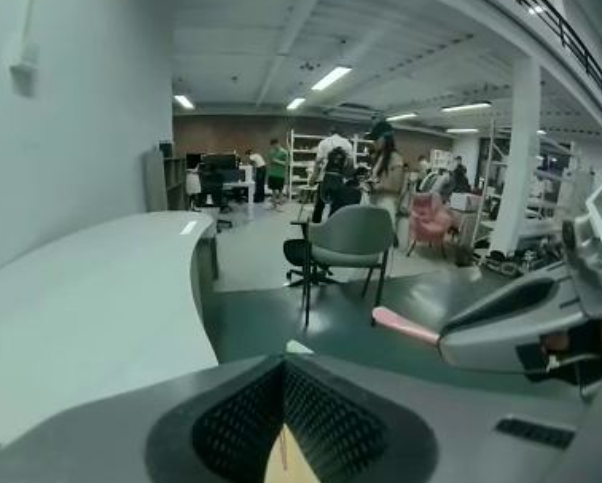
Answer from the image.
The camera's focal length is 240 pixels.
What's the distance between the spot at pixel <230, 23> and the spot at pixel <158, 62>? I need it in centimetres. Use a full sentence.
The direct distance between the spot at pixel <230, 23> and the spot at pixel <158, 62> works out to 121.6 cm.

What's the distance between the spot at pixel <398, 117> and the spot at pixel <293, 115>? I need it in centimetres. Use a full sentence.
The direct distance between the spot at pixel <398, 117> and the spot at pixel <293, 115> works out to 223.5 cm.

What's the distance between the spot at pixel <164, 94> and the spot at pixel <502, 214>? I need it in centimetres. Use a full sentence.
The direct distance between the spot at pixel <164, 94> and the spot at pixel <502, 214> works out to 370.2 cm.

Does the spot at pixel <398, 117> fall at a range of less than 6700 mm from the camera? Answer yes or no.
Yes

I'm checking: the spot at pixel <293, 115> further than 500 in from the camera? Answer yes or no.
No

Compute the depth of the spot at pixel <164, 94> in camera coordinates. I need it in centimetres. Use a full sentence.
The camera is separated from the spot at pixel <164, 94> by 172.1 cm.

